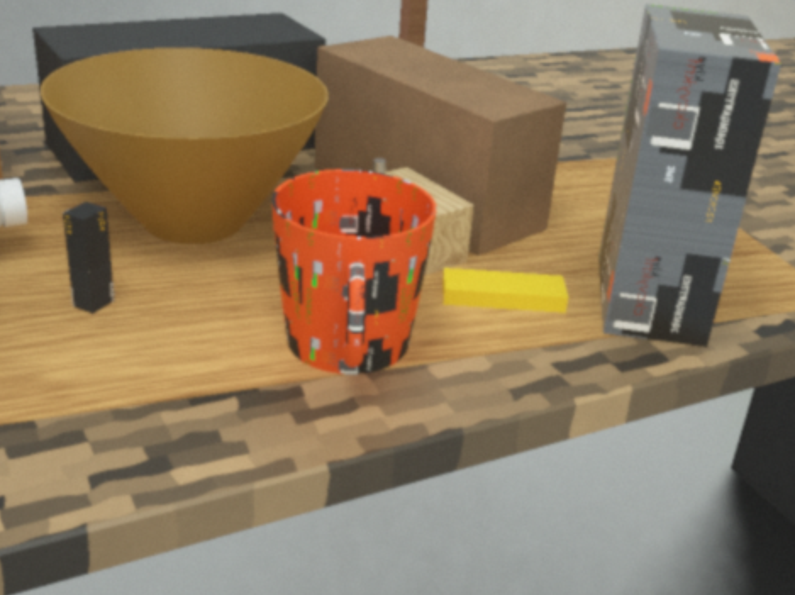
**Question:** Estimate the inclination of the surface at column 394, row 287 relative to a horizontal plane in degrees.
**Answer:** Around 84 deg

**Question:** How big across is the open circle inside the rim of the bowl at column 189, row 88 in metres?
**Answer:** Around 0.183 m

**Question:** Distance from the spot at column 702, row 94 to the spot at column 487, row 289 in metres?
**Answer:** Around 0.185 m

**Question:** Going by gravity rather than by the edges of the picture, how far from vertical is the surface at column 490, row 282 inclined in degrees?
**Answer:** Around 90 deg

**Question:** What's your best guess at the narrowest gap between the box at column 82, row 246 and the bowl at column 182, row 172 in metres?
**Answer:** Around 0.037 m

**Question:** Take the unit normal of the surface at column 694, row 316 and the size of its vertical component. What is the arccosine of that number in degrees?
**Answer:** Around 90 deg

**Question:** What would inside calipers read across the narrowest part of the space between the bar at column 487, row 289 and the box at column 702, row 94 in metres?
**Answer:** Around 0.024 m

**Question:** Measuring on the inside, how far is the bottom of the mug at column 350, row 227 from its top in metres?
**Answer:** Around 0.086 m

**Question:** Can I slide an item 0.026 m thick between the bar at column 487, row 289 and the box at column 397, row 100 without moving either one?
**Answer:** Yep

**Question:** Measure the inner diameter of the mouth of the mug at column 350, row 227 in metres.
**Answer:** Around 0.088 m

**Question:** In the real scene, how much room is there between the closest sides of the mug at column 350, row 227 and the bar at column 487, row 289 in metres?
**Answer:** Around 0.038 m

